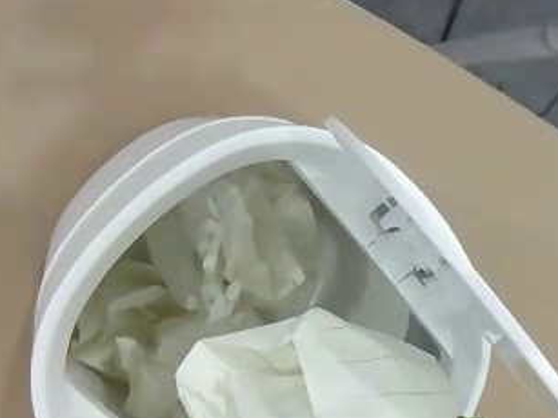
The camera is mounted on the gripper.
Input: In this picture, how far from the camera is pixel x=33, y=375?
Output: 16.0 cm.
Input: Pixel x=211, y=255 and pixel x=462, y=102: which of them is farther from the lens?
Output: Pixel x=462, y=102.
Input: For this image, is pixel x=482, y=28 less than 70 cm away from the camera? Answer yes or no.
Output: No.
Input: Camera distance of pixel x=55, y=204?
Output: 28.4 cm.
